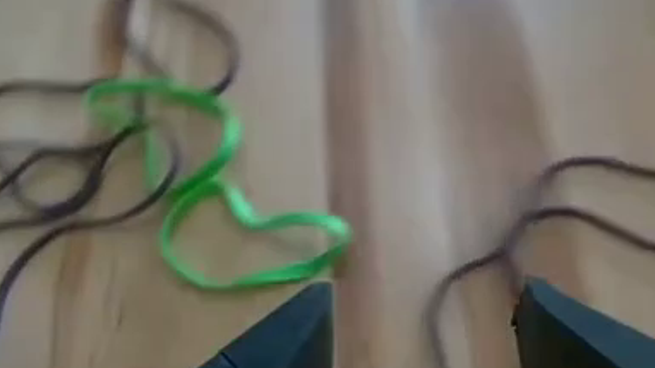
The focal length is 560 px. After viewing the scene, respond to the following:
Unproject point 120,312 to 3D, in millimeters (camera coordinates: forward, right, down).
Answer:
(197, -71, 44)

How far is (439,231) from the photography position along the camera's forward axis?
0.643 ft

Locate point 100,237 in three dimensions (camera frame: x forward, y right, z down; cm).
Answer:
(21.2, -8.3, 2.0)

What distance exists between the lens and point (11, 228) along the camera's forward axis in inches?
8.60

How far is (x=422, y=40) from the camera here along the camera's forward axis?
0.788 feet

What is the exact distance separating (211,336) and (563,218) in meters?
0.13

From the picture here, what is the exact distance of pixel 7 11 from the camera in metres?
0.28

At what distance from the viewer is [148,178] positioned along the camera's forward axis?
22.1 cm

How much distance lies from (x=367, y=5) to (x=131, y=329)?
167 mm

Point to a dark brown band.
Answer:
[594,221]

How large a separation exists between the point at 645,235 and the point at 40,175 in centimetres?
22.9

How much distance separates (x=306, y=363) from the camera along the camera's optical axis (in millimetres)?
77

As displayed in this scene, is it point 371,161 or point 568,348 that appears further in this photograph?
point 371,161

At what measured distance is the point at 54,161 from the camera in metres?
0.23

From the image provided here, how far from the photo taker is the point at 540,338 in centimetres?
8.7

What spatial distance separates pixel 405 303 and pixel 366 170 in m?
0.05

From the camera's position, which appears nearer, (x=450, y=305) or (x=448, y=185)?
(x=450, y=305)

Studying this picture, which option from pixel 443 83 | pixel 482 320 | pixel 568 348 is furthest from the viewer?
pixel 443 83

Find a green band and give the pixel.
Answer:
(215, 209)
